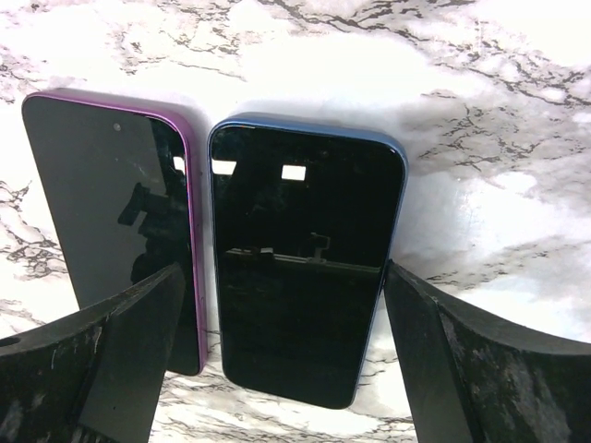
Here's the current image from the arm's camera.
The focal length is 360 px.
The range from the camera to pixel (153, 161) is 137 millimetres.
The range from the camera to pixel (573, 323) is 146 millimetres.
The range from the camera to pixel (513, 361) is 64 millimetres.
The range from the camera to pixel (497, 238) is 135 millimetres.
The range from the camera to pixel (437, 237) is 140 millimetres.
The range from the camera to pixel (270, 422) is 222 millimetres.
